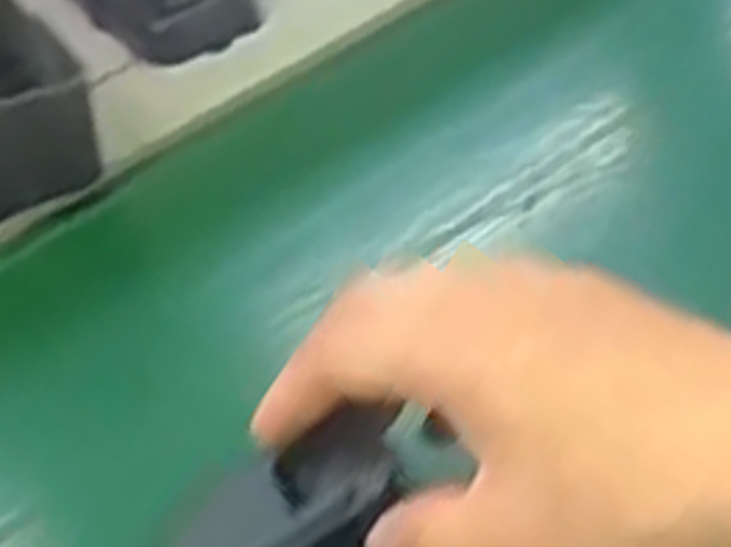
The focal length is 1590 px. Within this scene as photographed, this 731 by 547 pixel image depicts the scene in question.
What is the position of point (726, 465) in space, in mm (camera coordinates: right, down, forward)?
(68, 36, 296)

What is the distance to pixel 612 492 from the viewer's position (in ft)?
1.01

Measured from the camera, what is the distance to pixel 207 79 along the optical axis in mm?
621

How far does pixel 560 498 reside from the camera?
0.31 metres

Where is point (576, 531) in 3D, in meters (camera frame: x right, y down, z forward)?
(0.042, 0.051, 0.314)

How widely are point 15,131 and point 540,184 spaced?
0.18 m

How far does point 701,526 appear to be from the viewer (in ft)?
0.98

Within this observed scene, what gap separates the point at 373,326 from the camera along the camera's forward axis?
34.7 cm

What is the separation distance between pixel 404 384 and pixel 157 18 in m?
0.33

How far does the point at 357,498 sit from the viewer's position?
0.38 metres

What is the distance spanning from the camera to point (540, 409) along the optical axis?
1.024ft

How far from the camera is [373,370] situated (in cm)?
34.3

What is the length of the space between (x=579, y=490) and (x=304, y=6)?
0.36 meters

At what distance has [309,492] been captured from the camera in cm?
39.2

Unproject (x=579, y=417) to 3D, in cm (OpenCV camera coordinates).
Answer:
(4.2, 2.8, 30.8)

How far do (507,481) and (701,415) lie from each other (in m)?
0.04
